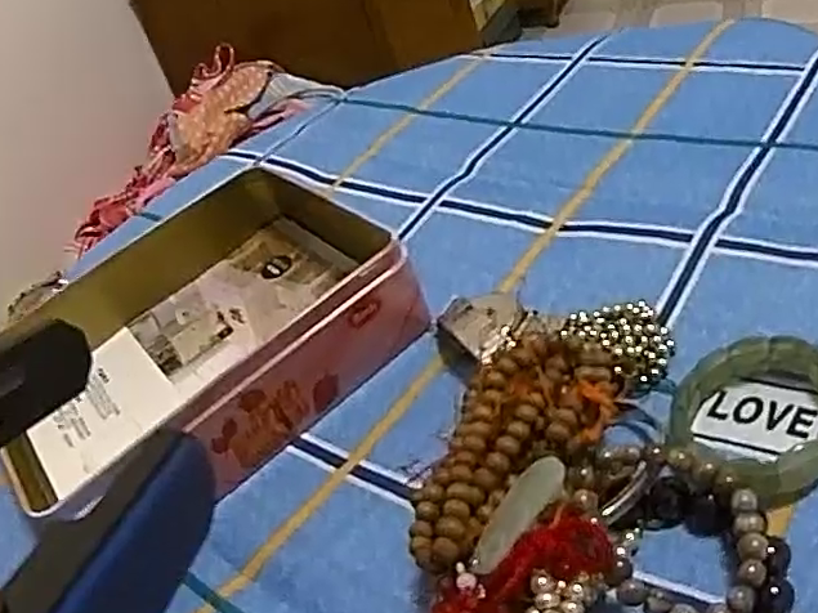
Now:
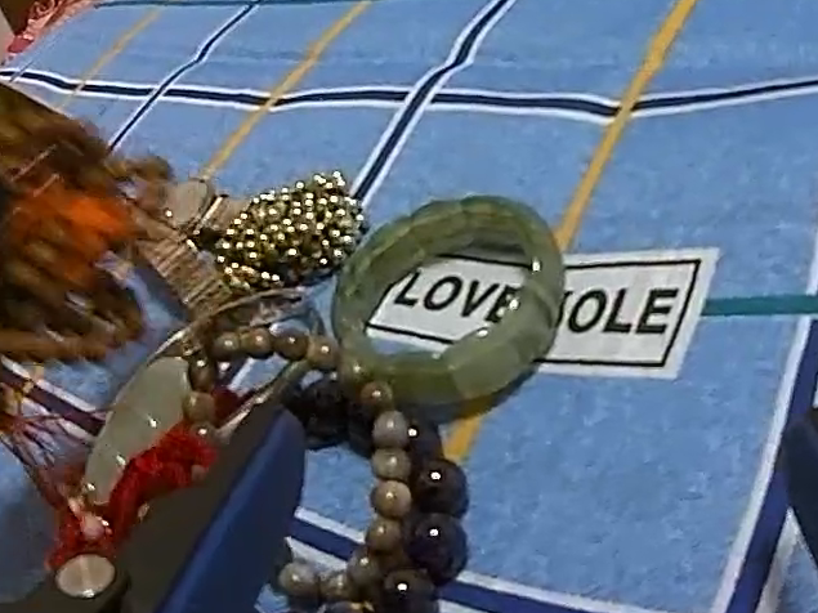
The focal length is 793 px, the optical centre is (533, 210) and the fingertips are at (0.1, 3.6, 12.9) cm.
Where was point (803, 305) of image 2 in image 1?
out of view
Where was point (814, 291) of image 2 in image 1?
out of view
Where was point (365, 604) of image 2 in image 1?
out of view
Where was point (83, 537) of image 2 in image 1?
[464, 600]
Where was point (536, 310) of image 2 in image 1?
out of view
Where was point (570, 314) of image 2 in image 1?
out of view
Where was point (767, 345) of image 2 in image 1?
out of view
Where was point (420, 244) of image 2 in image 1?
[730, 370]
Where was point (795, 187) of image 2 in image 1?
out of view
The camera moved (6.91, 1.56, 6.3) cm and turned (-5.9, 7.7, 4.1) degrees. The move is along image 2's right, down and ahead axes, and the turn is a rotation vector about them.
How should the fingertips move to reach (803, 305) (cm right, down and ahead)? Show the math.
Match in image 1: out of view, so can't triangulate
Estimated depth ≈ 16.8 cm
Right of the camera ≈ 6.0 cm
Down from the camera ≈ 2.1 cm
From the fingertips = (right, down, depth) - fingertips = (6.0, 2.1, 16.8) - (0.1, 3.6, 12.9) = (5.9, -1.5, 3.9) cm
Is that point where the fingertips would close? no
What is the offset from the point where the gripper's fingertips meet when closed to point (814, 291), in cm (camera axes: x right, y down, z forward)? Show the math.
Match in image 1: out of view, so can't triangulate
Estimated depth ≈ 16.9 cm
Right of the camera ≈ 6.3 cm
Down from the camera ≈ 1.8 cm
From the fingertips = (right, down, depth) - fingertips = (6.3, 1.8, 16.9) - (0.1, 3.6, 12.9) = (6.2, -1.8, 4.0) cm
Is that point where the fingertips would close? no
